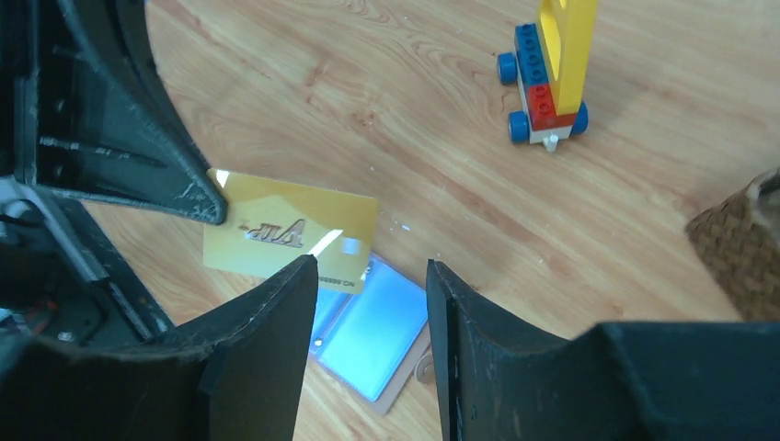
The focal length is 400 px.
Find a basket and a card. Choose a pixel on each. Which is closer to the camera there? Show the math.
Basket: at (732, 231), depth ≈ 24.6 cm
Card: at (291, 220), depth ≈ 19.5 cm
Compare the depths: 19.5 < 24.6
Answer: card
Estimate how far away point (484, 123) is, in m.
0.367
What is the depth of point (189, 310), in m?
0.377
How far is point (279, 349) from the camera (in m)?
0.097
